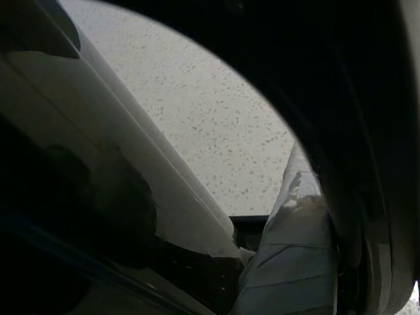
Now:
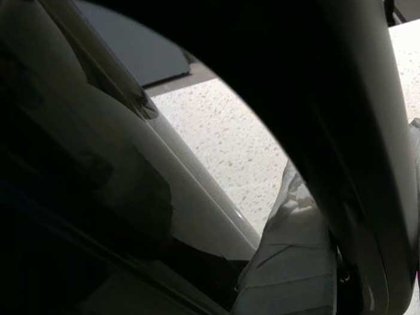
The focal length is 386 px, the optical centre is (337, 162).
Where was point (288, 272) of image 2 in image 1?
on the gripper
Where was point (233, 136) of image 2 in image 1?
out of view
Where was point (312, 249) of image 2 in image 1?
on the gripper
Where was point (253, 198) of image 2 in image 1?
out of view
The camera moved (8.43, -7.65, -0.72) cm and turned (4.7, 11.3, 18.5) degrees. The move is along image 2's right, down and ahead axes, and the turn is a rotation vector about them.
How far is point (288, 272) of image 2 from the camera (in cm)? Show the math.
In image 1: it moves with the camera, so can't triangulate
Depth ≈ 7.8 cm
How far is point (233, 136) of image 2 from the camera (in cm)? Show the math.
In image 1: out of view, so can't triangulate
Depth ≈ 37.9 cm
